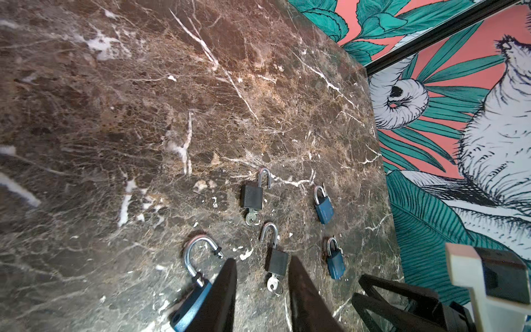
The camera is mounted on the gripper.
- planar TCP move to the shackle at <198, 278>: Left 61 mm, down 97 mm.
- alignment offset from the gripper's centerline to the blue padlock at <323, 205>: Right 119 mm, down 133 mm.
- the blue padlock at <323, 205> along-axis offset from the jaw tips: 205 mm.
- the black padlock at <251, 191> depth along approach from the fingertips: 142 mm.
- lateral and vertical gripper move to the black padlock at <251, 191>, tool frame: Left 8 mm, down 58 mm.
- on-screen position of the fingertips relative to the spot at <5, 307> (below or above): Above.
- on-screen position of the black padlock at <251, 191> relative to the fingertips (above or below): Above.
